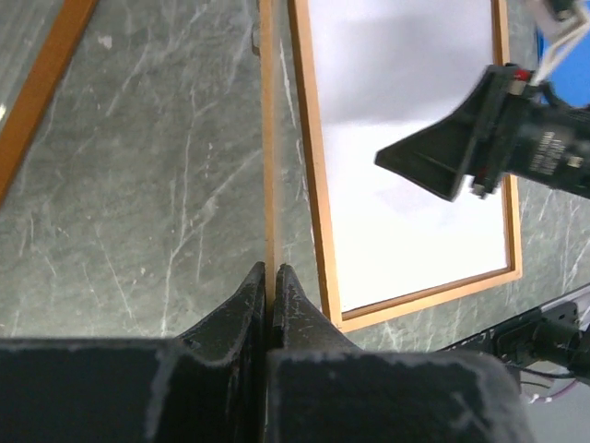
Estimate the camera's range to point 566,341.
About 0.589 meters
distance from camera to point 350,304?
About 0.493 meters
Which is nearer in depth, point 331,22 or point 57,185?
Point 57,185
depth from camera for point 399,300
About 0.523 meters
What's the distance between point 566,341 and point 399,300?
About 0.285 meters
